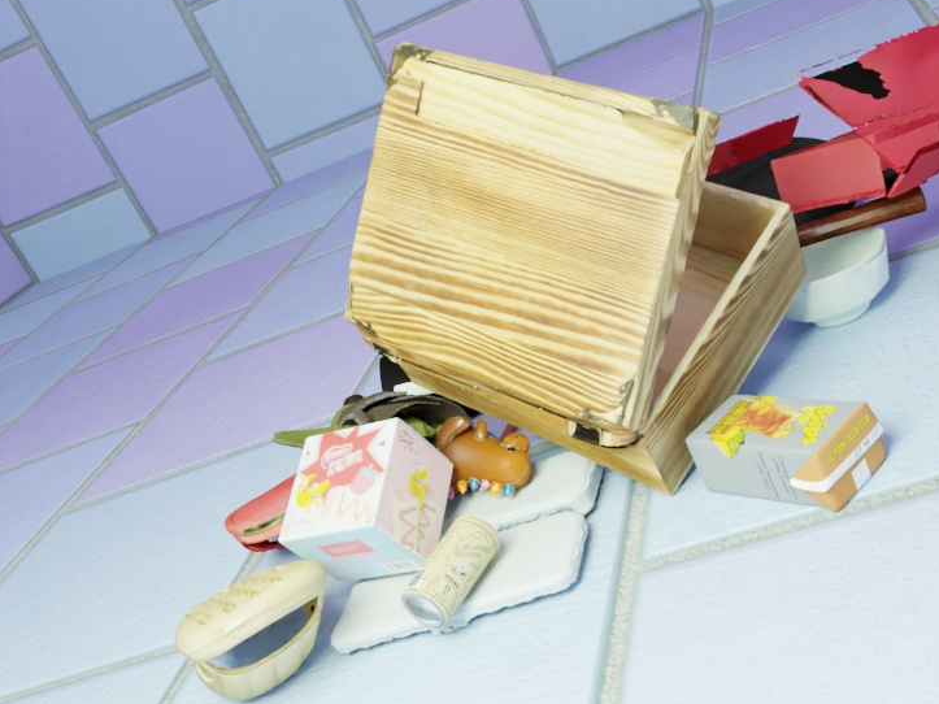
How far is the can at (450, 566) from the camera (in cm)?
85.3
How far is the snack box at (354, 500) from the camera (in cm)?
91.9
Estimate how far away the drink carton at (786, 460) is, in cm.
84.8
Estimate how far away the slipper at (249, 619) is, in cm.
89.9
